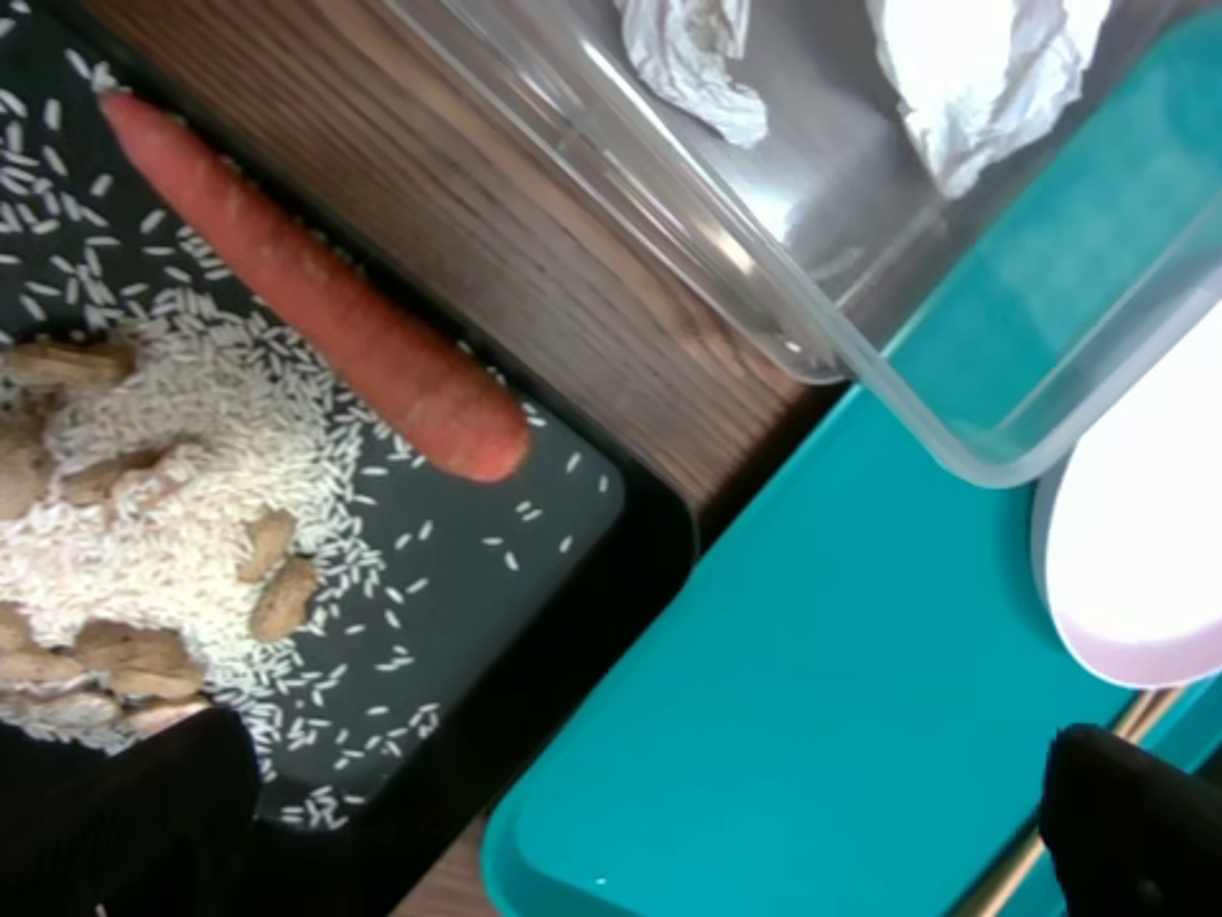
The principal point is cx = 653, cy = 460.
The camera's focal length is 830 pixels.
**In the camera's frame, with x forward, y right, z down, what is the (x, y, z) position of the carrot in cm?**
(21.4, -5.8, -1.9)

